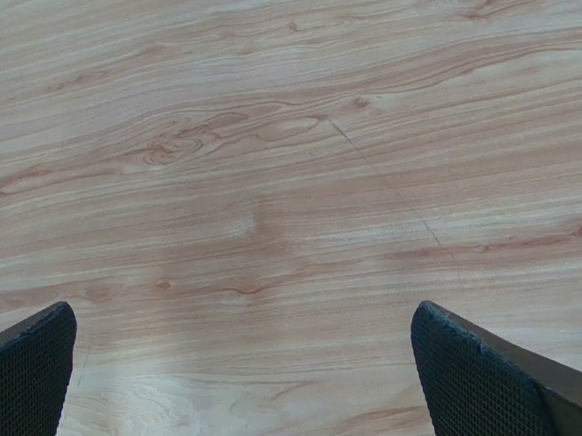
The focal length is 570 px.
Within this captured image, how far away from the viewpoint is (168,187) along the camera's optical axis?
0.401m

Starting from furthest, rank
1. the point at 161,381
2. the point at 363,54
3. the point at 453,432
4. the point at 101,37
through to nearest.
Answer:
the point at 101,37 → the point at 363,54 → the point at 161,381 → the point at 453,432

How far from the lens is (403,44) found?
402 millimetres

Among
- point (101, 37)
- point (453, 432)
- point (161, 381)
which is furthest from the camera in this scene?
point (101, 37)

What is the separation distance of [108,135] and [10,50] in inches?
5.53

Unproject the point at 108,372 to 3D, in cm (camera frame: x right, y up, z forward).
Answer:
(-12.2, -10.4, 36.3)

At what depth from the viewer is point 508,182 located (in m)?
0.357

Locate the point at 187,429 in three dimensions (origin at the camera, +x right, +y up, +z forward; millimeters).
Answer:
(-65, -132, 342)

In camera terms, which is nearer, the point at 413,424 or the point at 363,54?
the point at 413,424

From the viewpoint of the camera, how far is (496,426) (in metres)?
0.102

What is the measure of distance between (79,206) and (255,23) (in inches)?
7.54

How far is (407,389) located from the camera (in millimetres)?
327

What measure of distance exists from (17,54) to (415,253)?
370mm

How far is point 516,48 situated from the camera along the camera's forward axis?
0.386 m

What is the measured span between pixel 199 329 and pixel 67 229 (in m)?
0.131

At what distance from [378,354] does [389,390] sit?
22 mm

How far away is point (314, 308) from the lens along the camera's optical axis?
353 millimetres

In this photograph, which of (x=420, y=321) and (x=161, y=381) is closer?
(x=420, y=321)

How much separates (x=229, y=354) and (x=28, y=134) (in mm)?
247

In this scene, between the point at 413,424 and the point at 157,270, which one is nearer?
the point at 413,424

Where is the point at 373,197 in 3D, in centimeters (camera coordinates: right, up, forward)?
(5.2, 1.2, 37.0)

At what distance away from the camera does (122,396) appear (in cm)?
35.6

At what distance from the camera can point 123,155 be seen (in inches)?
16.42
